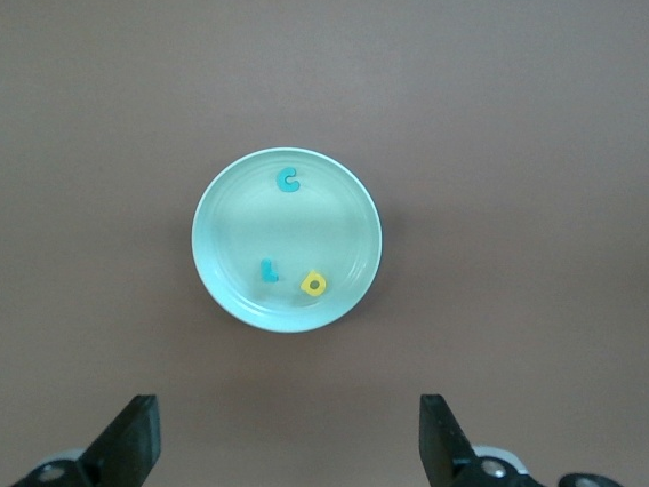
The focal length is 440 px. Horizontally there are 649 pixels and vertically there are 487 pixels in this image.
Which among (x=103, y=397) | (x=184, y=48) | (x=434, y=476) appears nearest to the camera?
(x=434, y=476)

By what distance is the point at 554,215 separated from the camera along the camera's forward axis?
1.600 feet

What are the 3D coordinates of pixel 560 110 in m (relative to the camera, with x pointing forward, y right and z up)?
(0.462, 0.247, 0.140)

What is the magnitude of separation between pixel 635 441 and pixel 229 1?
2.283ft

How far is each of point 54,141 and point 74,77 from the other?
0.070 m

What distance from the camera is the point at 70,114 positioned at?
0.449 m

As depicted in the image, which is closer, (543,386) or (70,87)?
(70,87)

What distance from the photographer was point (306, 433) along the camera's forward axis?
0.540 m

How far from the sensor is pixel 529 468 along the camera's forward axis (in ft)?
1.839

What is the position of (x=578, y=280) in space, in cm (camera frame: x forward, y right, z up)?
(50.6, 29.0, -4.2)

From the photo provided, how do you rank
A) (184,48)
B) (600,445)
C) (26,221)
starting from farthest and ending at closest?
(600,445) > (26,221) > (184,48)

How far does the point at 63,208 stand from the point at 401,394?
437 millimetres

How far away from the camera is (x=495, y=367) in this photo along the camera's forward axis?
0.527m

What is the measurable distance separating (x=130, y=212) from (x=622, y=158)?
533 mm

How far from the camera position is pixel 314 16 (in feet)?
1.425

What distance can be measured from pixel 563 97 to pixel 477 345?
287mm

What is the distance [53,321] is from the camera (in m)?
0.500

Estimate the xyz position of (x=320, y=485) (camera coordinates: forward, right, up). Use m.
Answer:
(0.558, -0.005, -0.304)

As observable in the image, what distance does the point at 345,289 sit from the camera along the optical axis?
48.7cm

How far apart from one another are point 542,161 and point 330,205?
232 mm

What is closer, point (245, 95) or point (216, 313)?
point (245, 95)

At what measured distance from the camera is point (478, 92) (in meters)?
0.456

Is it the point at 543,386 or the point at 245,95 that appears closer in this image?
the point at 245,95
